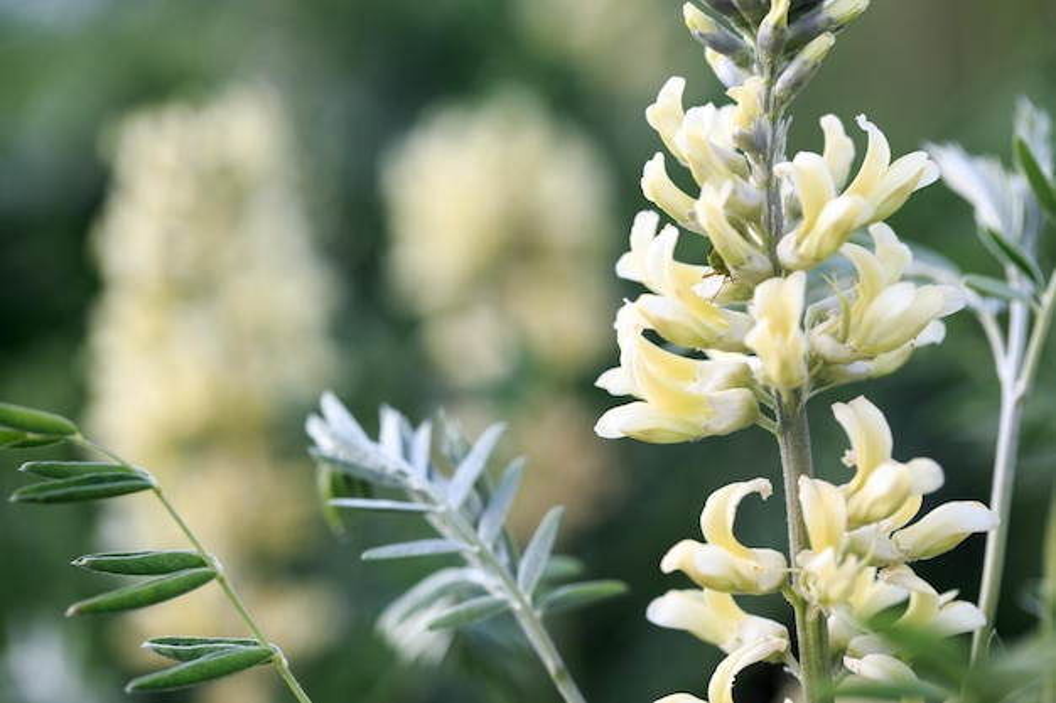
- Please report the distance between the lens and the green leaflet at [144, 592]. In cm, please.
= 23.8
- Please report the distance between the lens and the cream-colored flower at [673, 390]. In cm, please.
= 24.3
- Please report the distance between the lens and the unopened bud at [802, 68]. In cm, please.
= 24.2
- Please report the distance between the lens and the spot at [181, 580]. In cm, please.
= 24.8
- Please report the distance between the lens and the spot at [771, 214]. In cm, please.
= 24.1
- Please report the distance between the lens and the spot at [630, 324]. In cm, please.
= 24.3
